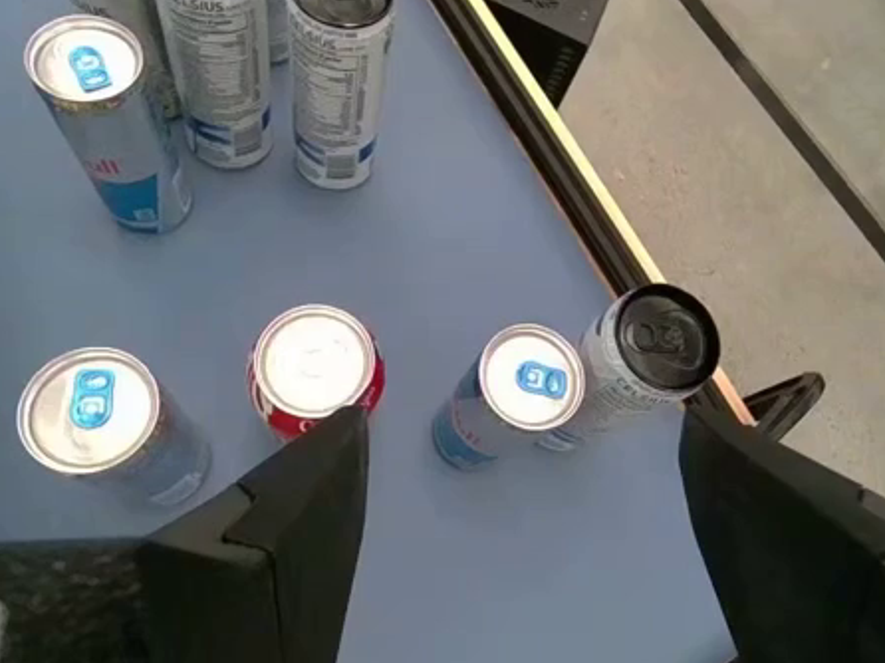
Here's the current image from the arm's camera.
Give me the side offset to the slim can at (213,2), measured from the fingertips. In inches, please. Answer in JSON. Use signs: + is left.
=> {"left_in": 5.7}
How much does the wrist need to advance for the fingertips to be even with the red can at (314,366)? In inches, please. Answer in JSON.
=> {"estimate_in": 6.8}
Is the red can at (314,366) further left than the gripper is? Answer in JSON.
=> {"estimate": true}
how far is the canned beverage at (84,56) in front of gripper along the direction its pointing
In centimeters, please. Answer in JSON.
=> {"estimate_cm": 23.9}
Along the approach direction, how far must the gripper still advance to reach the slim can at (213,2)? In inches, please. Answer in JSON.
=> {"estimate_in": 10.4}
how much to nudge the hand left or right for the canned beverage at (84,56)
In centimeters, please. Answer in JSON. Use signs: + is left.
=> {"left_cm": 20.1}
